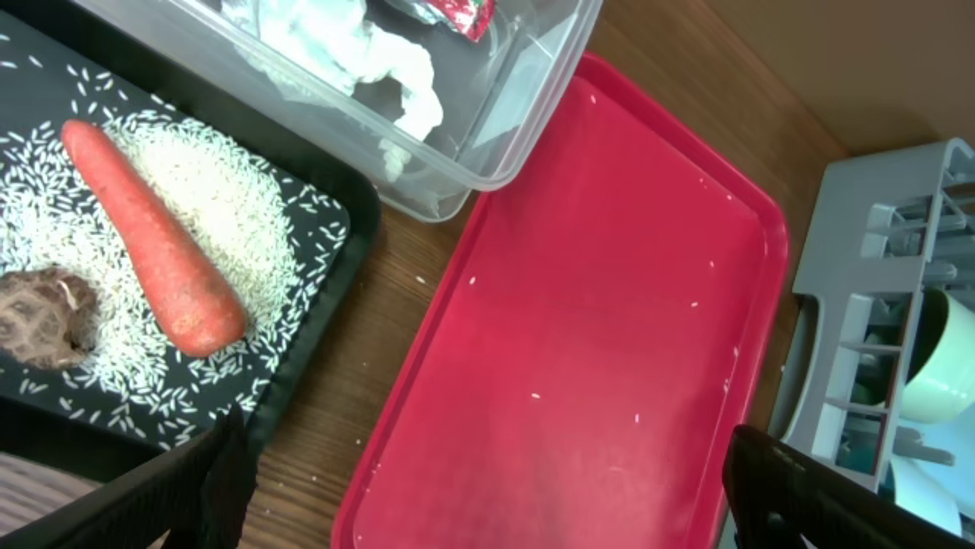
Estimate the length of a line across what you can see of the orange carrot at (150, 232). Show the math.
Real size: about 13.2 cm
Edge pixels: (85, 122), (220, 348)
Size in pixels = sqrt((220 - 85)^2 + (348 - 122)^2) = 263 px
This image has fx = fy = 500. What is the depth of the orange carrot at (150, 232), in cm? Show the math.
Distance = focal length * real size / size in pixels = 500 * 13.2 / 263 = 25.1 cm
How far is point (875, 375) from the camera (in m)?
0.393
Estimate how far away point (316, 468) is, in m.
0.294
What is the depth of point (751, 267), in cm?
45.6
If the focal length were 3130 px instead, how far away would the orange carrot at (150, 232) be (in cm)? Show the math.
Distance = focal length * real size / size in pixels = 3130 * 13.2 / 263 = 157.1 cm
